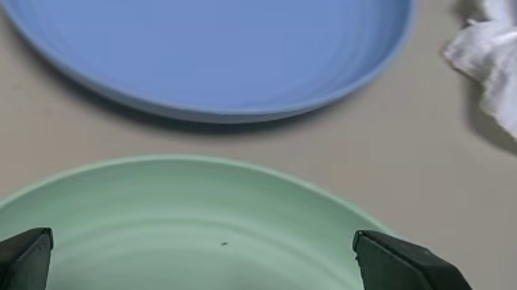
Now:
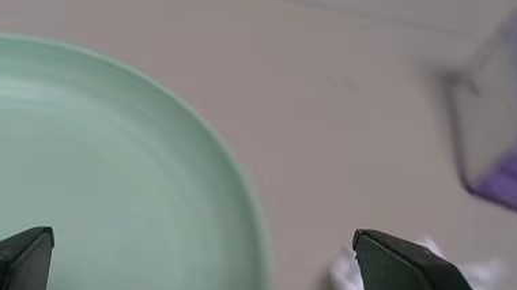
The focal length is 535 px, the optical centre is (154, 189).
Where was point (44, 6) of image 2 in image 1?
out of view
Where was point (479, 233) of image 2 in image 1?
out of view
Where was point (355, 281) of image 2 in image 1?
[488, 1]
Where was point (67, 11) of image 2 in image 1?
out of view
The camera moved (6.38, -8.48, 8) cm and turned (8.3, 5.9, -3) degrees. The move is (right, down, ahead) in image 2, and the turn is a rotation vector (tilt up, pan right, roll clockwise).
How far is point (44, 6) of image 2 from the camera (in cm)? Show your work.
In image 1: out of view, so can't triangulate
Estimated depth ≈ 30.6 cm
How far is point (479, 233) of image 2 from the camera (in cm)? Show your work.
In image 1: out of view, so can't triangulate
Estimated depth ≈ 26.2 cm
